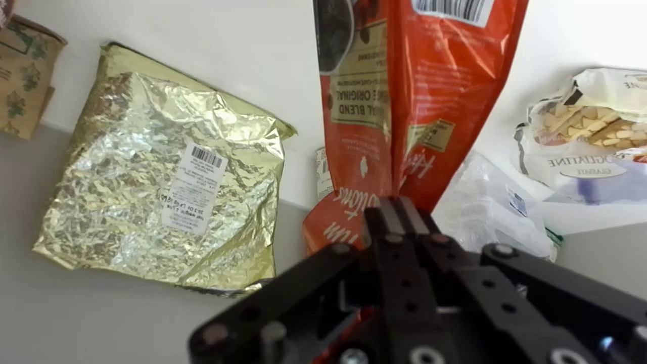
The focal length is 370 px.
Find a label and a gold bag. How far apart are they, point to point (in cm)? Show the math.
Label: pixel (187, 209), depth: about 46.2 cm
Gold bag: pixel (155, 115), depth: about 44.9 cm
Gap in the image plane: about 11.9 cm
Depth gap = 46.2 - 44.9 = 1.3 cm
Total distance = sqrt(gap in the image plane^2 + depth gap^2) = sqrt(11.9^2 + 1.3^2) = 12.0 cm
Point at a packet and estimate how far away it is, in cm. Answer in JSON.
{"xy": [580, 137], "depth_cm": 47.5}
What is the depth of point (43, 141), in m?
0.415
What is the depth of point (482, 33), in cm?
14.3
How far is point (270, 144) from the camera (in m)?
0.544
